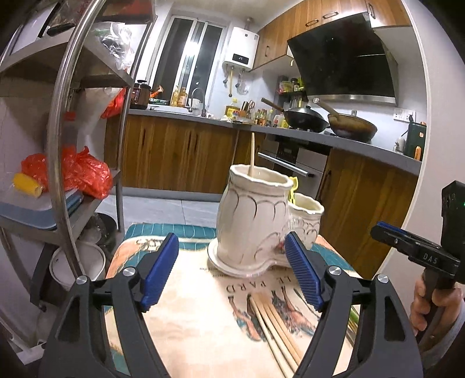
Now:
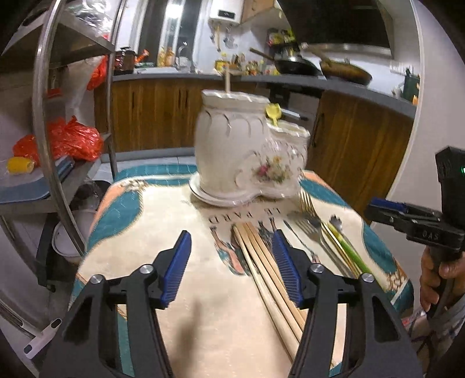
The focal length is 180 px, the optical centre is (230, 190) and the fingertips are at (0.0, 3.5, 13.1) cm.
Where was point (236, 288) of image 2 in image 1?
[253, 352]
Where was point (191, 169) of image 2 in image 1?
[207, 233]
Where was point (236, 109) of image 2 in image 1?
[262, 192]
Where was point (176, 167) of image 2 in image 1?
[192, 228]
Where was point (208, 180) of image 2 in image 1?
[227, 251]
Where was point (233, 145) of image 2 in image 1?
[257, 226]
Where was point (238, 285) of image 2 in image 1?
[255, 349]
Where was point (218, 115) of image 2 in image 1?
[246, 197]
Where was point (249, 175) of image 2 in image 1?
[268, 251]
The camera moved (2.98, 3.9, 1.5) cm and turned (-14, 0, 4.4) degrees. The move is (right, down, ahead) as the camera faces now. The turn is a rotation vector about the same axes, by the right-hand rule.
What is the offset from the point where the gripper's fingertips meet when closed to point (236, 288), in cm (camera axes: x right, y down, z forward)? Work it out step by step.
Same point in image 1: (253, 352)
Lens distortion: too large to triangulate
Estimated depth ≈ 14.9 cm
Right of the camera ≈ 0.5 cm
Down from the camera ≈ 9.0 cm
Offset = (right, down, depth) - fingertips = (0.5, 9.0, 14.9) - (0.0, 3.5, 13.1) = (0.5, 5.5, 1.8) cm
Between the fingers? no
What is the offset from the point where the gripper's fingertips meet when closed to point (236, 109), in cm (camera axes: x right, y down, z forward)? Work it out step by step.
Same point in image 1: (262, 192)
Lens distortion: too large to triangulate
Estimated depth ≈ 17.7 cm
Right of the camera ≈ 0.6 cm
Down from the camera ≈ -8.7 cm
Offset = (right, down, depth) - fingertips = (0.6, -8.7, 17.7) - (0.0, 3.5, 13.1) = (0.6, -12.2, 4.6) cm
Between the fingers? no
